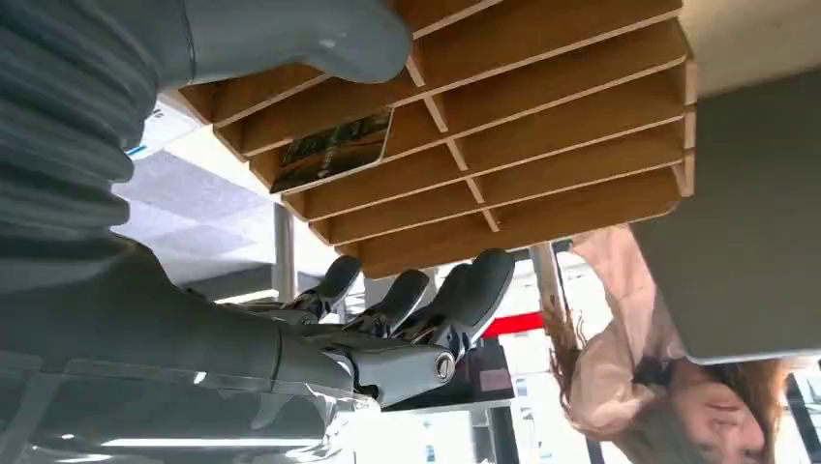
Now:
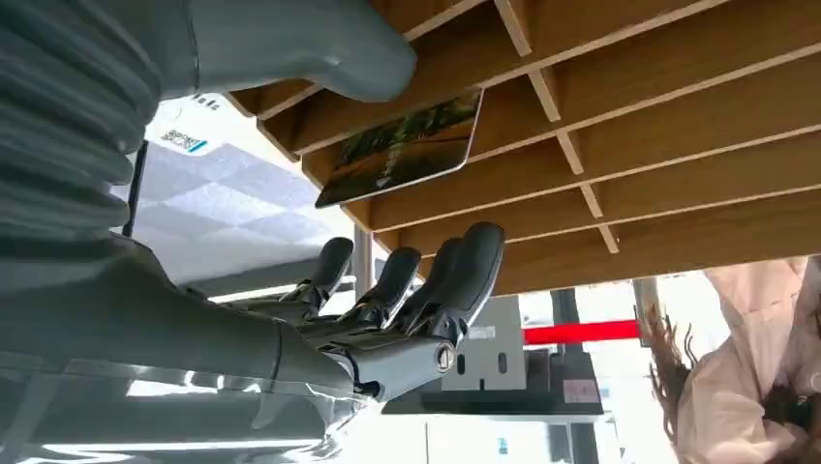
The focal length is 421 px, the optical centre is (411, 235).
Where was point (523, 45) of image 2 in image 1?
[419, 80]
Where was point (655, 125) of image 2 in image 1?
[513, 135]
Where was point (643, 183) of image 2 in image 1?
[511, 177]
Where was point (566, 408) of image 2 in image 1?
[484, 396]
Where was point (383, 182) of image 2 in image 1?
[323, 173]
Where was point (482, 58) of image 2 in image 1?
[391, 86]
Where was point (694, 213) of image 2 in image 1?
[548, 199]
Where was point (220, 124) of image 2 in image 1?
[163, 131]
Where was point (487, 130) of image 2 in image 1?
[396, 138]
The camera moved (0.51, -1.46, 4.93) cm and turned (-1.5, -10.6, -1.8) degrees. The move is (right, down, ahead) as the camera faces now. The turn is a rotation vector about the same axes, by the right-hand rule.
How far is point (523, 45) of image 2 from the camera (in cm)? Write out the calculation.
Same point in image 1: (419, 80)
Lens distortion: small
With the camera's turn undone = (419, 80) rotated by (1.5, 10.6, 1.8) degrees = (504, 65)
Parallax in y = 65 − 45 = 20 px
Pixels from centre = 65 − 235 = -170 px
Depth = (focal length × move down − pixels from centre × move ahead) ÷ parallax = (421 × (-1.46) − (-170) × 4.93) ÷ 20 = (-614.66 − (-838.1)) ÷ 20 = 223.44 ÷ 20 = 11.2 cm
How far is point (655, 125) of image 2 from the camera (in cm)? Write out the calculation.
Same point in image 1: (513, 135)
Lens distortion: small
With the camera's turn undone = (513, 135) rotated by (1.5, 10.6, 1.8) degrees = (605, 121)
Parallax in x = 605 − 655 = -50 px
Pixels from centre = 605 − 411 = 194 px
Depth = (focal length × move right − pixels from centre × move ahead) ÷ parallax = (421 × 0.51 − 194 × 4.93) ÷ (-50) = (214.71 − 956.42) ÷ (-50) = -741.71 ÷ (-50) = 14.8 cm
